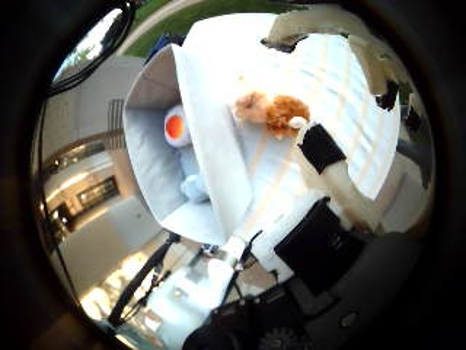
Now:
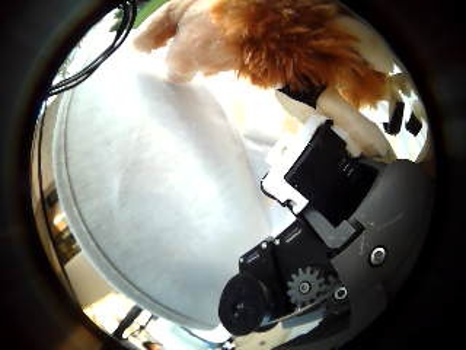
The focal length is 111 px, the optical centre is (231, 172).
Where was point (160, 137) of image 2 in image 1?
[219, 132]
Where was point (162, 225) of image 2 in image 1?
[220, 161]
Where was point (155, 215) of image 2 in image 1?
[218, 157]
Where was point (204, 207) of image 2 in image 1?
[229, 162]
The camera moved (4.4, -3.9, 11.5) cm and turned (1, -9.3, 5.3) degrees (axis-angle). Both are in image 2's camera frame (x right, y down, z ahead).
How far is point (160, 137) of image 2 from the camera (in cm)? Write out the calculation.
Same point in image 1: (219, 132)
Lens distortion: too large to triangulate
Depth: about 5.7 cm
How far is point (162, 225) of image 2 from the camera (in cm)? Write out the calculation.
Same point in image 1: (220, 161)
Lens distortion: too large to triangulate
Depth: about 4.8 cm
